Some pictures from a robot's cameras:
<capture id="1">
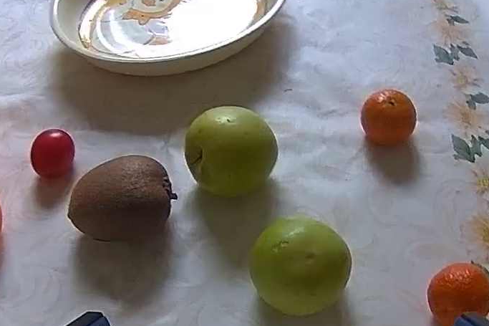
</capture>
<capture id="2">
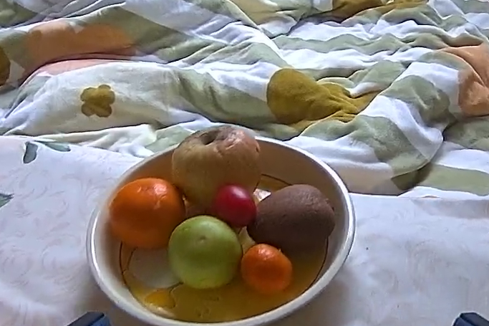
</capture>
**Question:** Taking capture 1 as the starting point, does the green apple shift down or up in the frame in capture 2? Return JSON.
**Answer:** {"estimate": "down"}

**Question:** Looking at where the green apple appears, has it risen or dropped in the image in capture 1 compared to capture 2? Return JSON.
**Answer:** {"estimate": "risen"}

